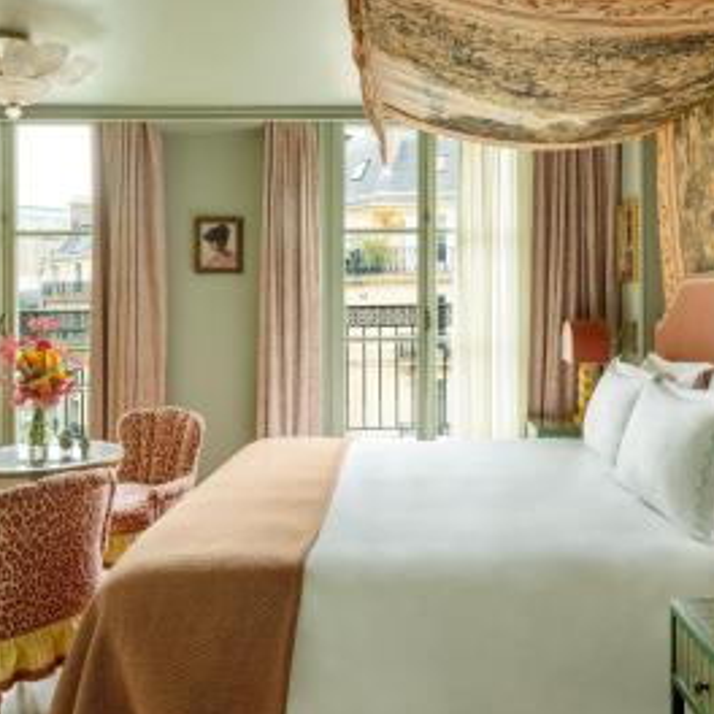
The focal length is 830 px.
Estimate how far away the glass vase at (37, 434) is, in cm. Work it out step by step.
Edge pixels: (38, 404), (38, 464)
True size ≈ 27.2 cm
Size in the image = 464 - 404 = 60 px
Distance from the camera = focal length × true size / size in the image = 830 × 27.2 / 60 = 376.3 cm
